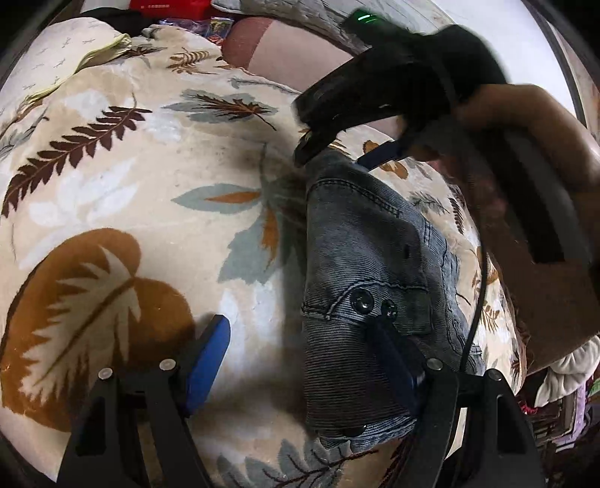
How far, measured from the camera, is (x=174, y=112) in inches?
7.64

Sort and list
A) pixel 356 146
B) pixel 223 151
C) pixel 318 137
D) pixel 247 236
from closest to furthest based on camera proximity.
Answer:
pixel 318 137
pixel 247 236
pixel 223 151
pixel 356 146

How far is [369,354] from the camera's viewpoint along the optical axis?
4.06 inches

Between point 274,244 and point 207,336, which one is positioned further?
point 274,244

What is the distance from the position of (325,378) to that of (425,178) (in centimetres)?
57.6

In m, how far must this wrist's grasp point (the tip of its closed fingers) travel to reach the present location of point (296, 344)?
0.02

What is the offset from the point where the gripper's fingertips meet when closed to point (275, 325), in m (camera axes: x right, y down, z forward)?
(-0.014, 0.006, 0.005)

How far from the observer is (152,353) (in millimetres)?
91

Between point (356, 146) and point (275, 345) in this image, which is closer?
point (275, 345)

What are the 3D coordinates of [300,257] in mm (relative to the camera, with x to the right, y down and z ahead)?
(2, 0, 175)

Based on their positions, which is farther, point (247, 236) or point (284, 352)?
point (247, 236)

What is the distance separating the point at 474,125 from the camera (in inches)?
2.90

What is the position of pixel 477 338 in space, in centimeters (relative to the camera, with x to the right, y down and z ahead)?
(27.5, 12.4, 26.1)

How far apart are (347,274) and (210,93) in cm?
31.9

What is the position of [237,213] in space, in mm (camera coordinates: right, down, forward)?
(-46, -33, 166)

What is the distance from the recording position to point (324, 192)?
0.549 ft

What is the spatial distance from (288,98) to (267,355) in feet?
1.42

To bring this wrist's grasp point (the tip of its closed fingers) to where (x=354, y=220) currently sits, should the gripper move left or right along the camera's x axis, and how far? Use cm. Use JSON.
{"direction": "right", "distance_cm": 3.9}

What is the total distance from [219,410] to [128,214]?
0.432 feet

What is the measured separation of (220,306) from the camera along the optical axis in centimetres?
12.4

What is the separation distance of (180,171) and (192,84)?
22.8 cm

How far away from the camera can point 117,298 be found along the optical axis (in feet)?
0.31

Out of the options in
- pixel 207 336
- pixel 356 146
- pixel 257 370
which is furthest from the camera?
pixel 356 146

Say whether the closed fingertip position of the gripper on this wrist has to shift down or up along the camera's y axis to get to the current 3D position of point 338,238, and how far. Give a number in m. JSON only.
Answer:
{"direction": "up", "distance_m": 0.047}

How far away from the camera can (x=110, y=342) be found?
0.267 feet

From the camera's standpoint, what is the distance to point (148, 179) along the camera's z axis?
0.14 metres

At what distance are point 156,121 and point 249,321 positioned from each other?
0.718ft
